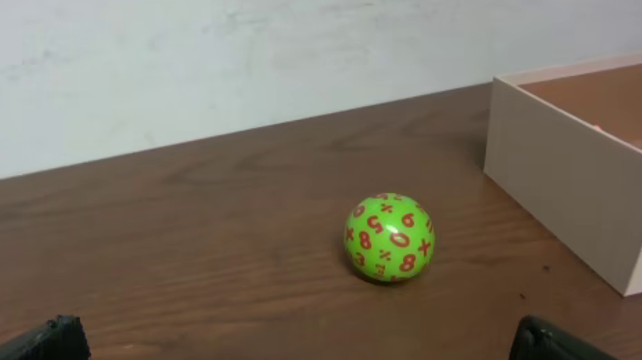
Checking: how far is the spot at [264, 14] from my camera right now? [cm] No need to be exact. Answer: about 55 centimetres
Which one's nearer, the spot at [385, 72] or the spot at [60, 95]? Answer: the spot at [60, 95]
Which has the larger depth value, the spot at [159, 334] or the spot at [265, 166]? Answer: the spot at [265, 166]
